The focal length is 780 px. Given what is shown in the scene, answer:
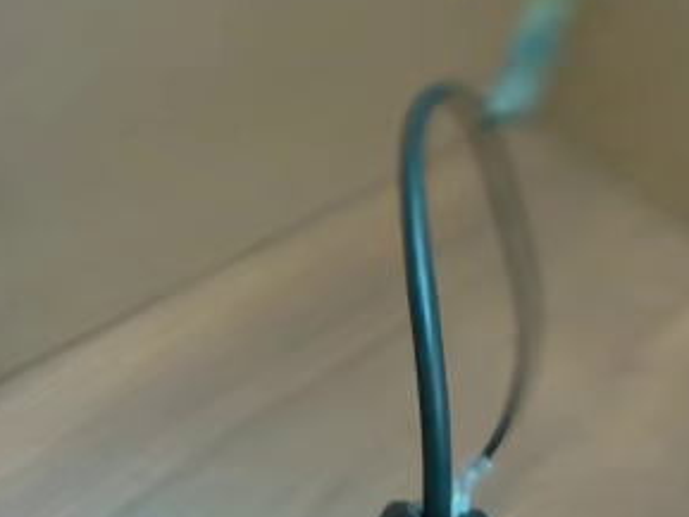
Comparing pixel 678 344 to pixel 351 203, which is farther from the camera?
pixel 351 203

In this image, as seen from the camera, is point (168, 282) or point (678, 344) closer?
point (168, 282)

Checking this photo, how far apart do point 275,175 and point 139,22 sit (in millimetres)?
256

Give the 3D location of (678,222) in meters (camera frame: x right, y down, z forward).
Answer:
(0.453, -0.049, 1.004)

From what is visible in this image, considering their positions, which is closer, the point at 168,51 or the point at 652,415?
the point at 168,51

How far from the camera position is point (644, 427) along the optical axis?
75.5 cm

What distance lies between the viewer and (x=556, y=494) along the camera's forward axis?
27.10 inches

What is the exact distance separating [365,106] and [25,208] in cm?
37.1

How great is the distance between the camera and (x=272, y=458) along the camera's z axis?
68.1 centimetres

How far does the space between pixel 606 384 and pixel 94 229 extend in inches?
20.39

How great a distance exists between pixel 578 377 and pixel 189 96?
0.471 metres

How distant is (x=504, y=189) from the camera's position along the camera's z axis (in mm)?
1001

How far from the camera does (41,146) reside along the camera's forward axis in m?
0.578

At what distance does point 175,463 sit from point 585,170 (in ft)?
2.259

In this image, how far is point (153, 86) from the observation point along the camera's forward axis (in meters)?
0.616

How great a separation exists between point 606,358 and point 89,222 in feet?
1.746

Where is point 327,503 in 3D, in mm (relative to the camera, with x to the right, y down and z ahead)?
(-12, 207, 656)

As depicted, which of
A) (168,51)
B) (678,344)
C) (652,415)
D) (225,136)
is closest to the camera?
(168,51)

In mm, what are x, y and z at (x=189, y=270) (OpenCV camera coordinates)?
(-150, 12, 794)

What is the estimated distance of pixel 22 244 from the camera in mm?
623

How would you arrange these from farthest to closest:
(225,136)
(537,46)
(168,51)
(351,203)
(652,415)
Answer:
(537,46) → (351,203) → (652,415) → (225,136) → (168,51)

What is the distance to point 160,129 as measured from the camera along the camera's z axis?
0.647m

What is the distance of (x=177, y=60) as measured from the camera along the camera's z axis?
2.014 ft
